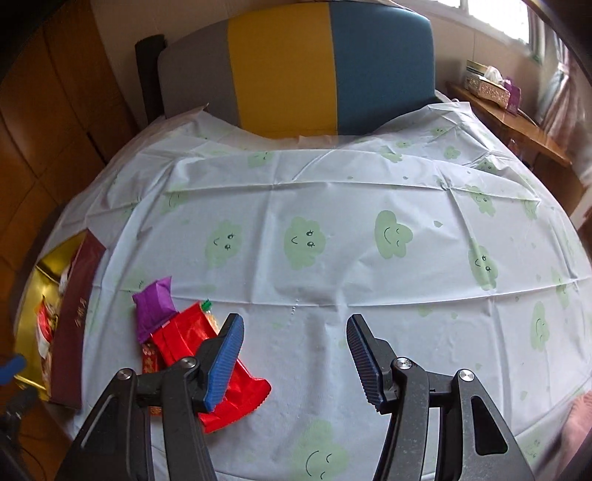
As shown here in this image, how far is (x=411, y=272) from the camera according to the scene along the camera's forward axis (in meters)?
0.209

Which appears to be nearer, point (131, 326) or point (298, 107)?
point (131, 326)

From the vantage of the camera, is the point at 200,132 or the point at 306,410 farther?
the point at 200,132

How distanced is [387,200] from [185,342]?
0.888 ft

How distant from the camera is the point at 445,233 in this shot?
22.8cm

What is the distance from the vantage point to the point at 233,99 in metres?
0.697

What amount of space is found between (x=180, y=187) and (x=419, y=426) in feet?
1.283

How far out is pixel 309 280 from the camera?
219 millimetres

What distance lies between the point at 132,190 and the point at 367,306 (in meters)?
0.468

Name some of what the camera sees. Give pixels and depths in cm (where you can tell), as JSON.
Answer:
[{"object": "dark red outer wall", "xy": [72, 315]}, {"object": "tissue box", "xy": [488, 85]}, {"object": "red packet", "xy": [192, 333], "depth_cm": 16.8}, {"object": "purple packet", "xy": [154, 307], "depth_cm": 18.6}]

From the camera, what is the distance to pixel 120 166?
1.390 feet

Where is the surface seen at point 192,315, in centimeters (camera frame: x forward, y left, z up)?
(17.8, 8.8, -4.9)

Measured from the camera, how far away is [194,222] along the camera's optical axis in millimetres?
280

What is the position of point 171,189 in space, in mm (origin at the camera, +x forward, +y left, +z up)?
(319, 199, 111)

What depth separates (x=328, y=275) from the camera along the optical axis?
219 millimetres

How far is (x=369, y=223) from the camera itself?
0.247 metres

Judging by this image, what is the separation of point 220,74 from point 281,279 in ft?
2.835

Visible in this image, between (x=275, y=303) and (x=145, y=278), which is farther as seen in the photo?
(x=145, y=278)
